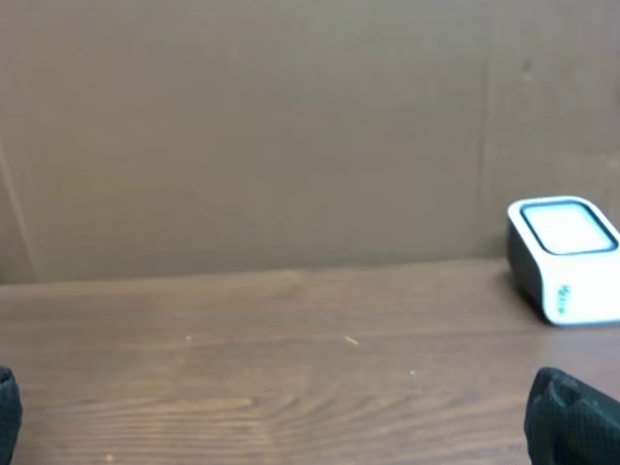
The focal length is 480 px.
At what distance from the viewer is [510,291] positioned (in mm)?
552

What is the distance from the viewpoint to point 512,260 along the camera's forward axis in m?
0.55

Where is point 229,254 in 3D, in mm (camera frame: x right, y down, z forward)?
(-114, 31, 666)

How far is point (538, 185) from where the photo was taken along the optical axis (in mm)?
605

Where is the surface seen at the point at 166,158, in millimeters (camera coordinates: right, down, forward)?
(-192, -98, 622)

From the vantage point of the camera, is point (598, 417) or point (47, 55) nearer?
point (598, 417)

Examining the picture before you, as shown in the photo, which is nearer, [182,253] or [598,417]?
[598,417]

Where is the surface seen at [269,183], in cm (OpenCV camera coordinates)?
(-5.4, -6.4, 62.4)

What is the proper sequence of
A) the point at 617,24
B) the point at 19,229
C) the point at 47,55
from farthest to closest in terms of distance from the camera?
the point at 19,229 > the point at 47,55 > the point at 617,24

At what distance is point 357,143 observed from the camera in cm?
59.7

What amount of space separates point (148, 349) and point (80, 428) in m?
0.12

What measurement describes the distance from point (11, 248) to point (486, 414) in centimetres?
67.8

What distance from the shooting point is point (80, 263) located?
0.69 metres

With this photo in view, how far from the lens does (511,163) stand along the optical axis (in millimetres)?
596

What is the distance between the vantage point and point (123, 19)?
0.56 meters

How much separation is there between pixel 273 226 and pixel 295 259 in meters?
0.06

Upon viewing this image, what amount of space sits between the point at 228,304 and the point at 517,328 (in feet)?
1.02

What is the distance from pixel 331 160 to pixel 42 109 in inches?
15.44

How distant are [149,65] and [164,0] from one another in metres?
0.08

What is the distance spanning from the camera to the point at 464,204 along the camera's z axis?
2.027 feet

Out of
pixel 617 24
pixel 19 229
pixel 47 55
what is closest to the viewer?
pixel 617 24

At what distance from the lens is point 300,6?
542mm

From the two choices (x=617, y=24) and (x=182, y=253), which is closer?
(x=617, y=24)
